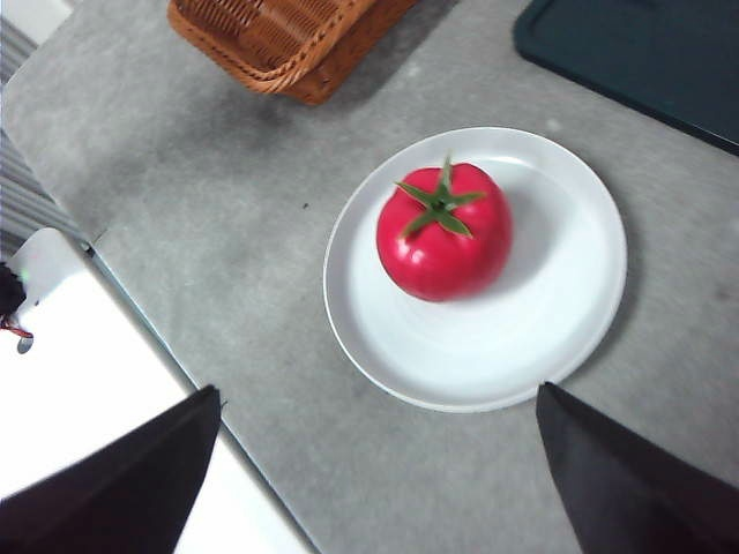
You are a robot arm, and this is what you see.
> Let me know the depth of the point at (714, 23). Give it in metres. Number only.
0.329
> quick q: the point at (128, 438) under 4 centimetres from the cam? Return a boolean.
false
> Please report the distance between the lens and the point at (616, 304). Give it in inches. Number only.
11.1
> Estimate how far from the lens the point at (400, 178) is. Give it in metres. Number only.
0.369
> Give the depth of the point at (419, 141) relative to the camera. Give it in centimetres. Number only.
36.2
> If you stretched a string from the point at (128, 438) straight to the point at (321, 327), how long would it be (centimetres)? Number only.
26.6
